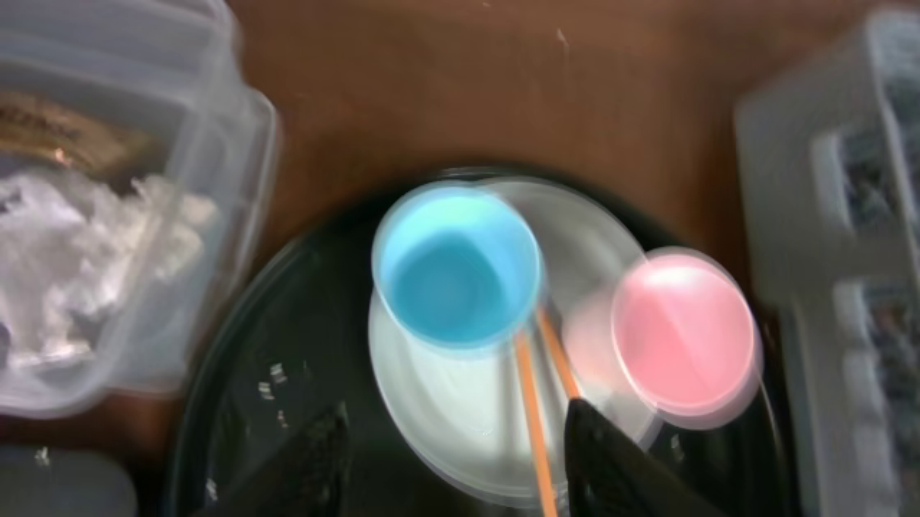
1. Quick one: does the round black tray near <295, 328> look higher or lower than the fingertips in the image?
Higher.
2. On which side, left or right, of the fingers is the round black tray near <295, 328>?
Left.
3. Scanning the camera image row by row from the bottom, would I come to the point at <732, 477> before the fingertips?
Yes.
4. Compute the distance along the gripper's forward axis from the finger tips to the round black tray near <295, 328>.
Approx. 16.0 centimeters.
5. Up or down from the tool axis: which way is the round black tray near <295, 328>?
Down.
